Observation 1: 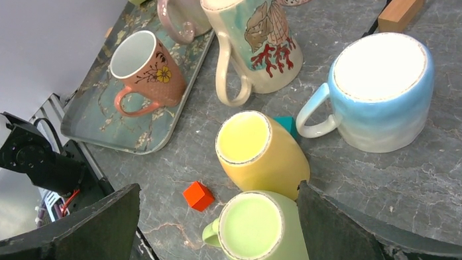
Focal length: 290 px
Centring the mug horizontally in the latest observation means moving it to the left.
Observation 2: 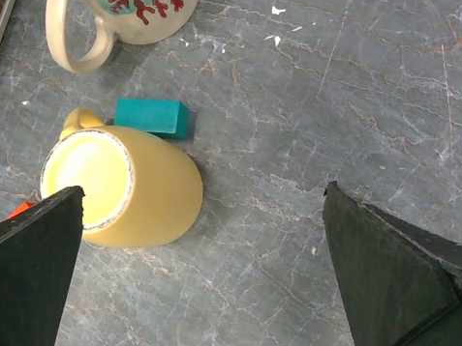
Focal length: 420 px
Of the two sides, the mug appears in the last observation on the left.
